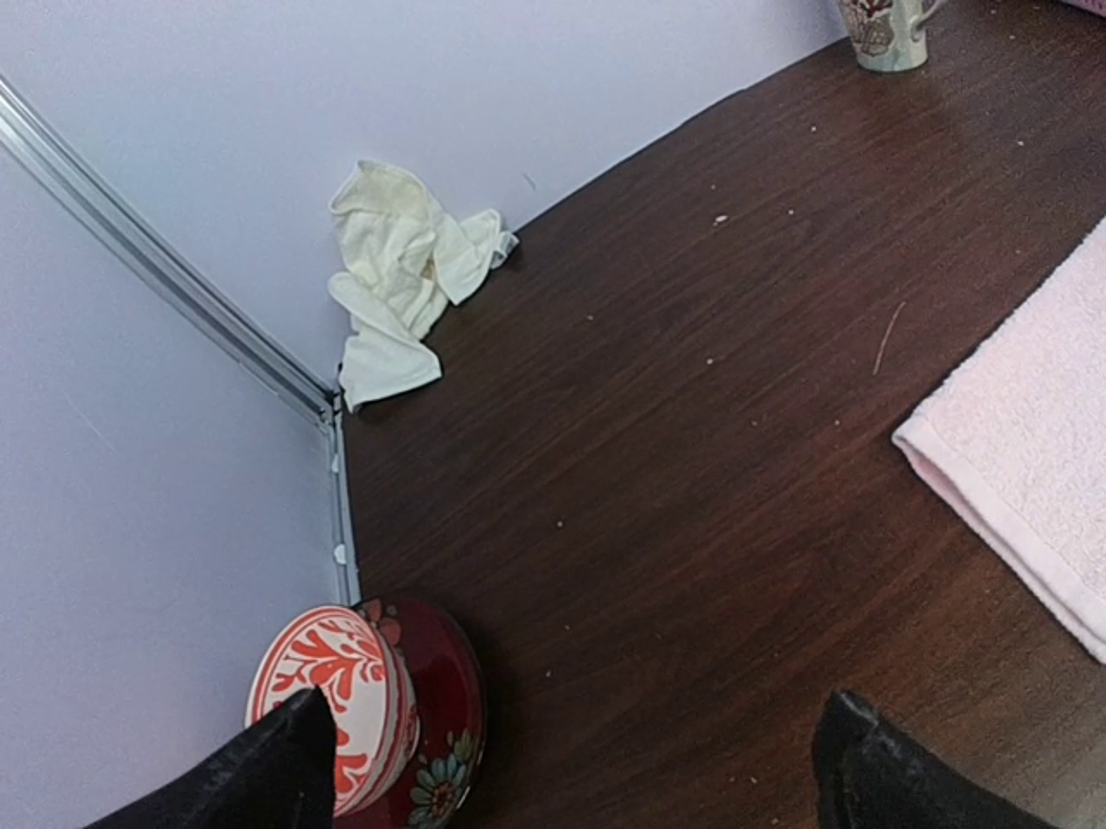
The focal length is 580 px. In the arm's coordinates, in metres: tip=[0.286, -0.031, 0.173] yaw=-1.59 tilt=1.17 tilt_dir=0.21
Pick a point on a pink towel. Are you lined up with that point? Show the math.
Pink towel: at (1008, 441)
Spot straight below the gripper: (753, 781)
Offset right in the image ≈ 0.149 m
Offset up in the image ≈ 0.122 m
Image right, in the arm's axes = (cos(yaw), sin(yaw)) = (cos(-1.59), sin(-1.59)) = (-0.019, -1.000)
Image up, in the arm's axes = (-sin(yaw), cos(yaw)) = (1.000, -0.019)
Move = offset right × image right + offset up × image up = 0.149 × (-0.019, -1.000) + 0.122 × (1.000, -0.019) = (0.119, -0.151) m
Goal = tip + move = (0.286, -0.031) + (0.119, -0.151) = (0.405, -0.182) m
Distance to move = √(0.119² + (-0.151)²) = 0.192 m
Lined up (within 0.02 m)? 0.192 ≥ 0.02, so no
